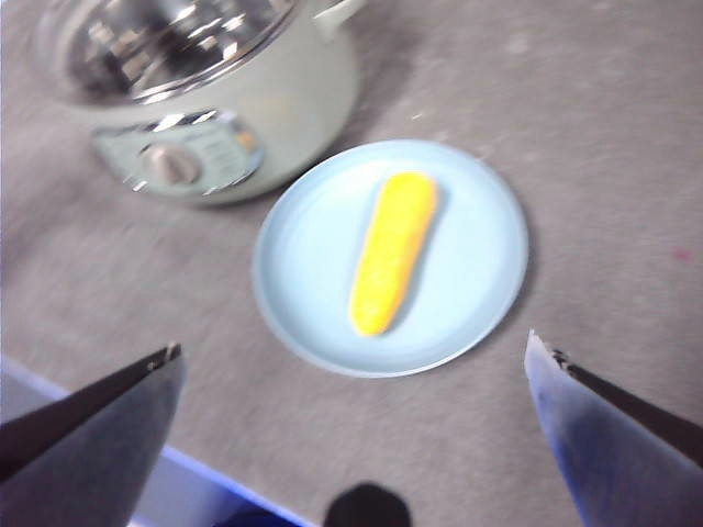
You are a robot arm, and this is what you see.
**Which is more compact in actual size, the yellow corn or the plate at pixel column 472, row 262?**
the yellow corn

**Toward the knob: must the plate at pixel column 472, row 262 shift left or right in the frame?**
left

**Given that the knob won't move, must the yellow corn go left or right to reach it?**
left

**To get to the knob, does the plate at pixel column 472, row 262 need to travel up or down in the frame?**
up

